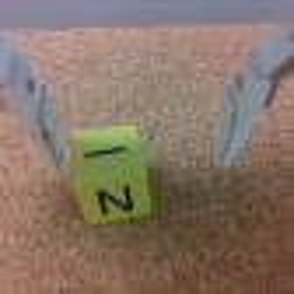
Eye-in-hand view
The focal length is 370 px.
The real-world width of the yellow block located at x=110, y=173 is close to 3.4 centimetres.
